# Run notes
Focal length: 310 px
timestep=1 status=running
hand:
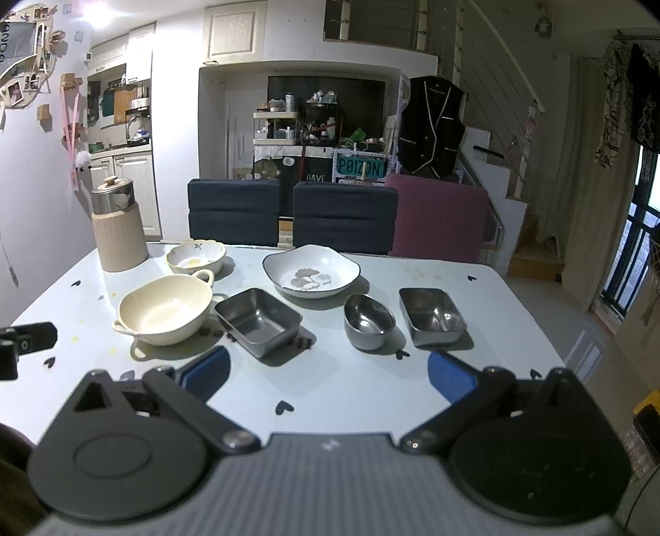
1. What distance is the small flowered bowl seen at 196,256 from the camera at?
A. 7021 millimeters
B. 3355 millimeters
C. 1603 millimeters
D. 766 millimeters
D.
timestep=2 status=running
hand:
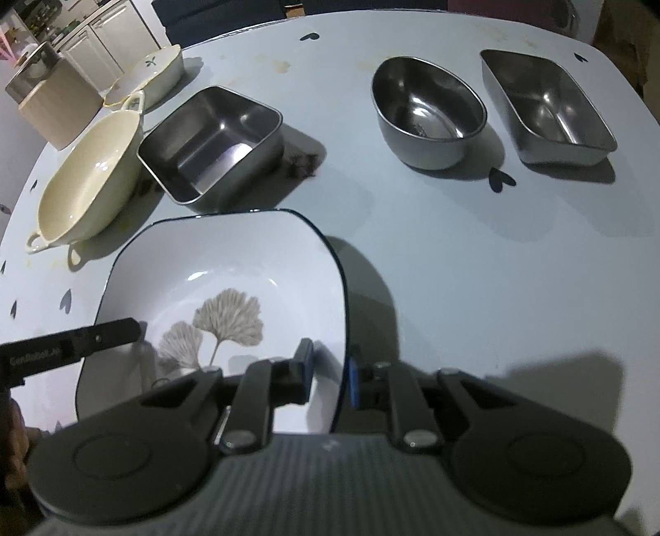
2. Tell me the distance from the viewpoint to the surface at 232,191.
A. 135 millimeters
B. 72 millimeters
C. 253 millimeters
C.
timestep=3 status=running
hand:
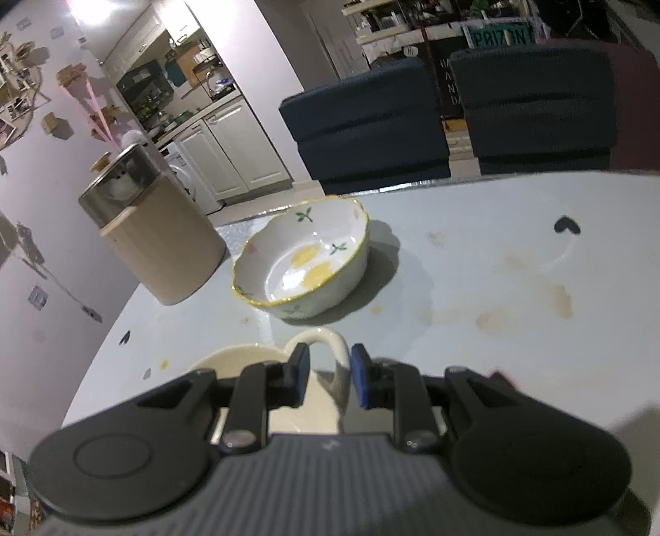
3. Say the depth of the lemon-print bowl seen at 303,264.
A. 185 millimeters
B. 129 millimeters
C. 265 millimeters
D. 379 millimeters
D.
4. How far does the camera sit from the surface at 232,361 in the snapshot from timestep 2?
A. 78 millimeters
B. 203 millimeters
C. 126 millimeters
B.
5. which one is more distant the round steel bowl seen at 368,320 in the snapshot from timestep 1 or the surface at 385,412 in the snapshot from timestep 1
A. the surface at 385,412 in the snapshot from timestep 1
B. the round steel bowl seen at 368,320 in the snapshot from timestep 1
B.
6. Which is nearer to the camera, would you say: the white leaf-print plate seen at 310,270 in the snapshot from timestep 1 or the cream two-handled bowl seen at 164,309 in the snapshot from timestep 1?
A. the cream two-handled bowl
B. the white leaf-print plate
A.
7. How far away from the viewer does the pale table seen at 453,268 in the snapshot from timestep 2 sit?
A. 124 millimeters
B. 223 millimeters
B.
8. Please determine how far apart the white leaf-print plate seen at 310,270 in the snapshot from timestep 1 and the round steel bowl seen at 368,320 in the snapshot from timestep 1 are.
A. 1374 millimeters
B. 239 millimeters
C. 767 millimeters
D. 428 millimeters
B.
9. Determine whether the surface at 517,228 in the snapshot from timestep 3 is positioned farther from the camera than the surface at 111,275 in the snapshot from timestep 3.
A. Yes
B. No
B.
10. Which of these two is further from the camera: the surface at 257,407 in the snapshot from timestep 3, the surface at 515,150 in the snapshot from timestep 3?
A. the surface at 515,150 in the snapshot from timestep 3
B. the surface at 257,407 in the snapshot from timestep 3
A.
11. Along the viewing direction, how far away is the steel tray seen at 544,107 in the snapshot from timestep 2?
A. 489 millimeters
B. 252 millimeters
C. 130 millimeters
B.
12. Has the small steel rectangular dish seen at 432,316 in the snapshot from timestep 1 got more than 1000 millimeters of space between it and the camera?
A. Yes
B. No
B.
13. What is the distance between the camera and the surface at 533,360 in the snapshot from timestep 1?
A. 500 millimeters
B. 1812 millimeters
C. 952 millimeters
A.
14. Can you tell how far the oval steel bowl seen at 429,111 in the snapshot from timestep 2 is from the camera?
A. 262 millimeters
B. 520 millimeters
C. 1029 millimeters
A.
